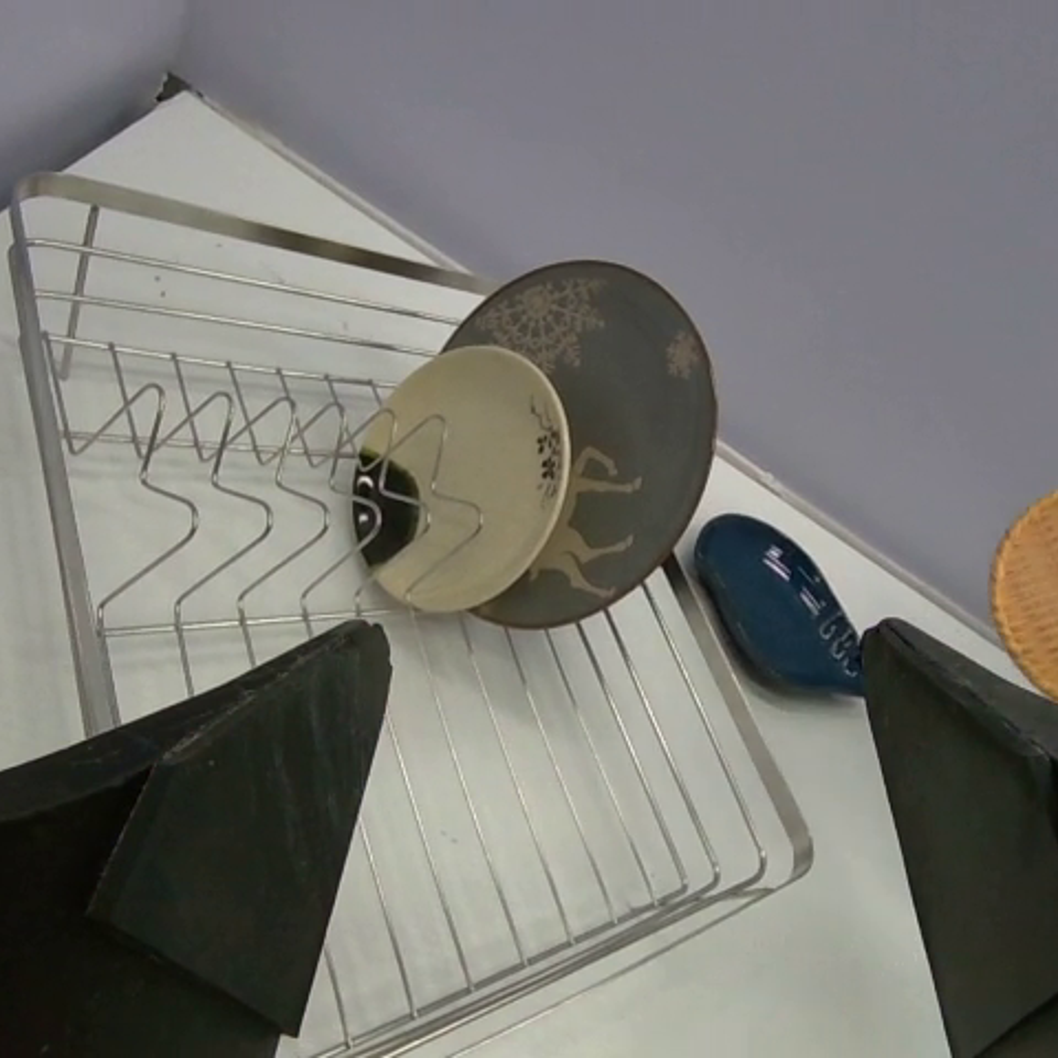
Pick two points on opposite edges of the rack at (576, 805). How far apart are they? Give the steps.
Real size ≈ 45.9 cm
Opposite edges: (89, 181), (592, 982)
Apparent size = √((592 - 89)² + (982 - 181)²) = 946 px
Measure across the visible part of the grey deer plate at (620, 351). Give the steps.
Real size ≈ 20.1 cm
Opposite edges: (566, 262), (607, 606)
Apparent size = √((607 - 566)² + (606 - 262)²) = 346 px
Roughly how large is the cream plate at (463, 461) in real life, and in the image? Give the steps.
Real size ≈ 14.8 cm
Opposite edges: (460, 351), (460, 609)
Apparent size = 609 - 351 = 258 px
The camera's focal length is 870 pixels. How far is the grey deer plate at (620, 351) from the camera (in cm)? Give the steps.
Depth = focal length × real size / apparent size = 870 × 20.1 / 346 = 50.5 cm
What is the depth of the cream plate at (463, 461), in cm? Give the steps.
Depth = focal length × real size / apparent size = 870 × 14.8 / 258 = 49.9 cm
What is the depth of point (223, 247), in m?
0.570
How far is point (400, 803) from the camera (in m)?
0.422
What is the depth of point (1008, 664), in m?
0.988
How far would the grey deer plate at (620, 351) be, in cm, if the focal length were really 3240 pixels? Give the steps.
Depth = focal length × real size / apparent size = 3240 × 20.1 / 346 = 188.2 cm
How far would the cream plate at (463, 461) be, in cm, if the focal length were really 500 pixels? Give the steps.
Depth = focal length × real size / apparent size = 500 × 14.8 / 258 = 28.7 cm
